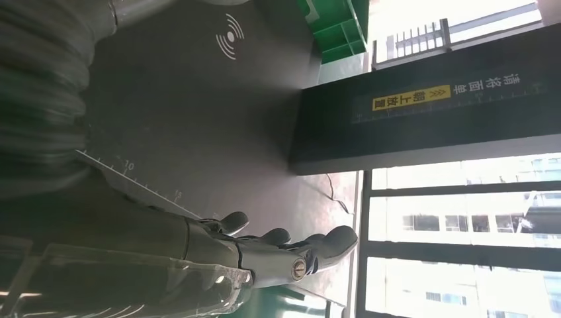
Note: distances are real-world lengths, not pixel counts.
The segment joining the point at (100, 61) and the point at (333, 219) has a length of forty-nine centimetres.
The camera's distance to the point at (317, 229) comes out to fifty-two centimetres.
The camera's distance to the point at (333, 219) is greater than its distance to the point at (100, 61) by thirty-nine centimetres.
